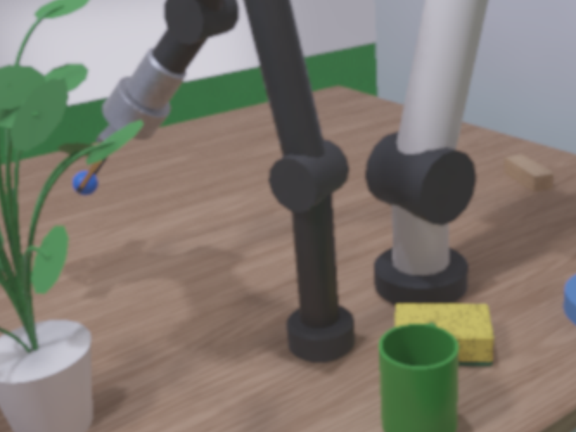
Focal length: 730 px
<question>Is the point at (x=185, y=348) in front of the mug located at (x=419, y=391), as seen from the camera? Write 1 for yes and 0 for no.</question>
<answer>0</answer>
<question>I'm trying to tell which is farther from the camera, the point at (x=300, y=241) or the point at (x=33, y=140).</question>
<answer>the point at (x=300, y=241)</answer>
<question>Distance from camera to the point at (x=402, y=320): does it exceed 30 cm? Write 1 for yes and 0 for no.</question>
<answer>1</answer>
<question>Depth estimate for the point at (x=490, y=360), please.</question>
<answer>around 72.0 cm</answer>
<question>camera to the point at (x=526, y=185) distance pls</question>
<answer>around 112.8 cm</answer>
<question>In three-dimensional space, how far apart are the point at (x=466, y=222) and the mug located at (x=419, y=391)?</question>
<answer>around 47.4 cm</answer>
